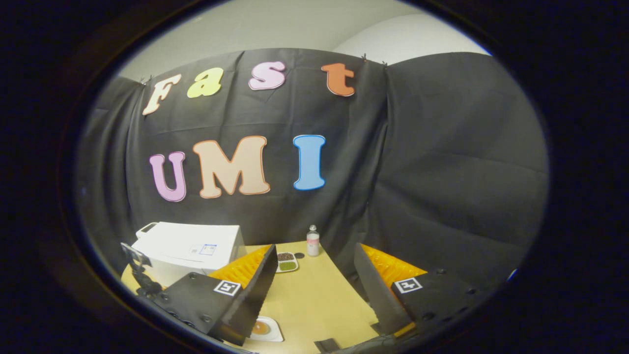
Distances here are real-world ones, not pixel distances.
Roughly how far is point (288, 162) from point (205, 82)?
705 mm

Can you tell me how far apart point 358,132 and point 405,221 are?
1.852 feet

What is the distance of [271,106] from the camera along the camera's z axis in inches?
25.32

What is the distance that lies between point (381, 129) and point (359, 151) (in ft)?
0.703

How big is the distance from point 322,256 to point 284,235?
0.817ft

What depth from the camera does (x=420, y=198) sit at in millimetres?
591

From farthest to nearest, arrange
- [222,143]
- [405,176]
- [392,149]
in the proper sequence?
1. [392,149]
2. [405,176]
3. [222,143]

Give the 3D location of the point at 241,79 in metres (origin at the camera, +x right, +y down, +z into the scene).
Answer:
(-0.378, -0.589, 0.570)

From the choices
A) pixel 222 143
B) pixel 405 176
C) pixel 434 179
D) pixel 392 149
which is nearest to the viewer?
pixel 434 179

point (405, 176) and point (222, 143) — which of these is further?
point (405, 176)

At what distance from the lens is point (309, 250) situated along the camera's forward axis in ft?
2.225

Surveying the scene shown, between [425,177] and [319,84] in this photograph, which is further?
[319,84]

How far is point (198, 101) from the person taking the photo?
20.51 inches

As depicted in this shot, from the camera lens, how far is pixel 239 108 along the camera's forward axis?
60.3 centimetres

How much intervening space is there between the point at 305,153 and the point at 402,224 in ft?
2.065

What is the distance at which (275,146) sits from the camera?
68.6cm

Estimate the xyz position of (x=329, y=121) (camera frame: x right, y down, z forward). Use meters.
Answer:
(0.075, -0.338, 0.732)

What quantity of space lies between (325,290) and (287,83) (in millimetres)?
1061

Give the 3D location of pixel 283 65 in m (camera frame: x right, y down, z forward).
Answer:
(-0.169, -0.711, 0.611)

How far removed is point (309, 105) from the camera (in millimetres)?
689

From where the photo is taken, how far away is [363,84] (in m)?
0.725

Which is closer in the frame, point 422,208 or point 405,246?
point 422,208

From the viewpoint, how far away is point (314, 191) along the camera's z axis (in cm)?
79.7
